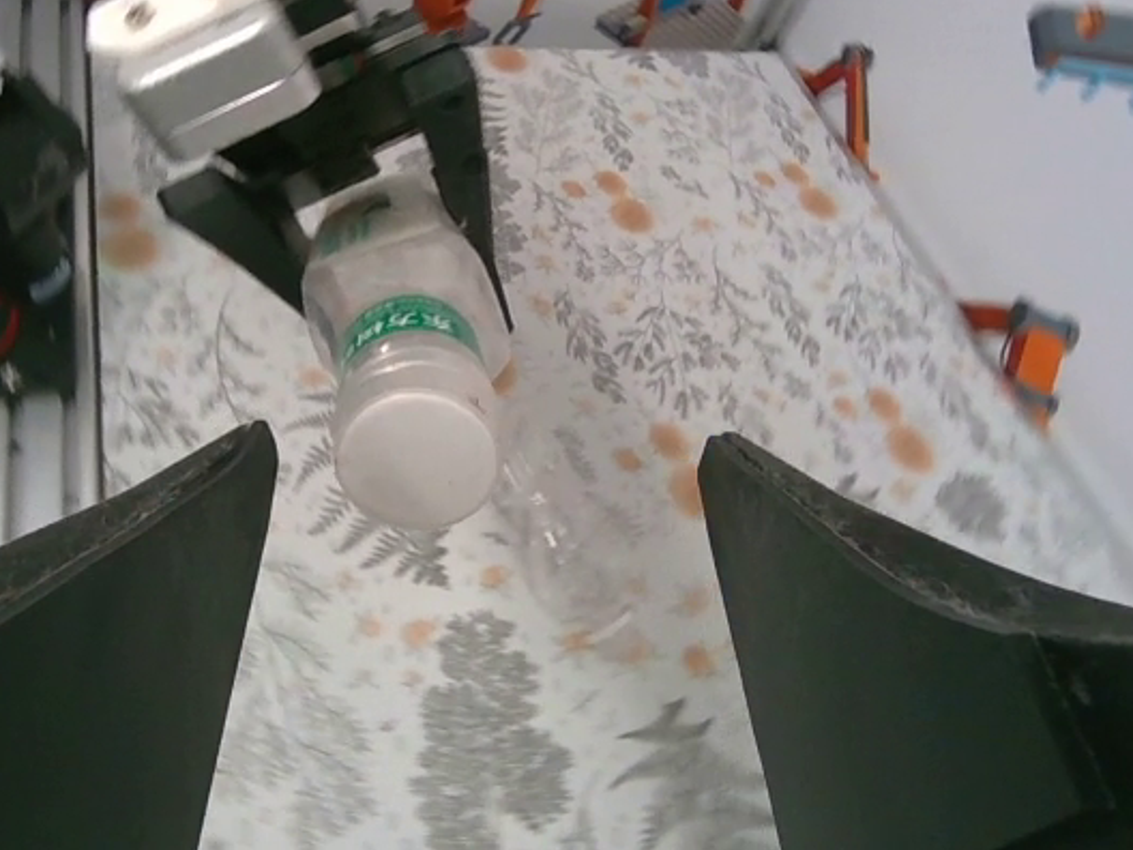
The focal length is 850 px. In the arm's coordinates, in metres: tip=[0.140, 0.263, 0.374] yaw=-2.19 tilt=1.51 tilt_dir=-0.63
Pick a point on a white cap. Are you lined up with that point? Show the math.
White cap: at (417, 447)
Spot straight below the gripper: (333, 789)
Error right in the image ≈ -0.007 m (measured parallel to the ground, though from here the point appears right of the landing spot)
Error up in the image ≈ 0.021 m
Image right, in the arm's axes = (cos(yaw), sin(yaw)) = (cos(-2.19), sin(-2.19)) = (-0.580, -0.814)
Image up, in the arm's axes = (-sin(yaw), cos(yaw)) = (0.814, -0.580)
Move = error right * image right + error up * image up = -0.007 * (-0.580, -0.814) + 0.021 * (0.814, -0.580) = (0.021, -0.006) m
Goal = tip + move = (0.140, 0.263) + (0.021, -0.006) = (0.161, 0.257) m
Length of the move = sqrt(0.021^2 + (-0.006)^2) = 0.022 m
Lined up (within 0.02 m)? 0.022 >= 0.02, so no
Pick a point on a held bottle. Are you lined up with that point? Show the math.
Held bottle: at (400, 292)
Spot straight below the gripper: (333, 789)
Error right in the image ≈ -0.013 m (measured parallel to the ground, though from here the point appears right of the landing spot)
Error up in the image ≈ 0.083 m
Image right, in the arm's axes = (cos(yaw), sin(yaw)) = (cos(-2.19), sin(-2.19)) = (-0.580, -0.814)
Image up, in the arm's axes = (-sin(yaw), cos(yaw)) = (0.814, -0.580)
Move = error right * image right + error up * image up = -0.013 * (-0.580, -0.814) + 0.083 * (0.814, -0.580) = (0.075, -0.038) m
Goal = tip + move = (0.140, 0.263) + (0.075, -0.038) = (0.215, 0.225) m
Length of the move = sqrt(0.075^2 + (-0.038)^2) = 0.084 m
Lined up (within 0.02 m)? 0.084 >= 0.02, so no
